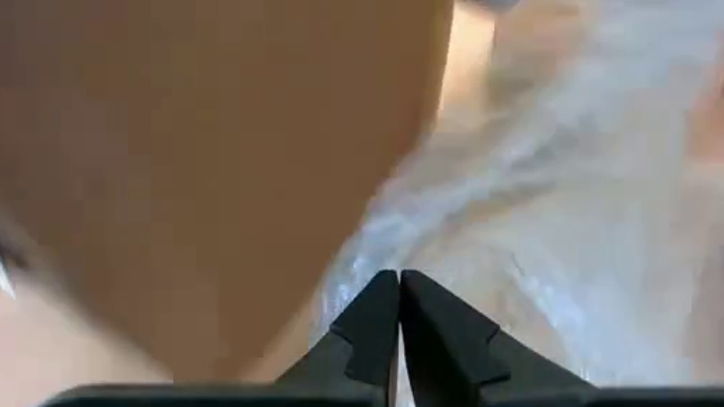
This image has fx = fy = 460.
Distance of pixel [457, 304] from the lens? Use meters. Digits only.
0.084
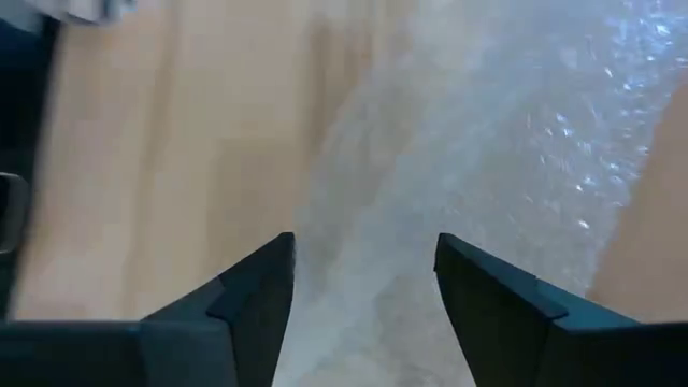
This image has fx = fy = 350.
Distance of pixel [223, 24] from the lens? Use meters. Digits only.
0.190
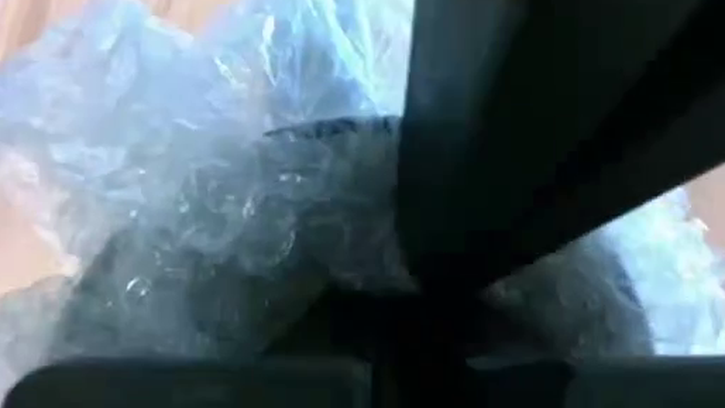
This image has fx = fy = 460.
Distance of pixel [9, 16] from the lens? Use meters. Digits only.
0.116
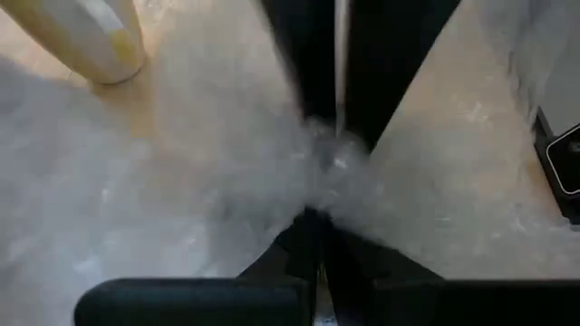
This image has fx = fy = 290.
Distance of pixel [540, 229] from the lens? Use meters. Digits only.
0.213
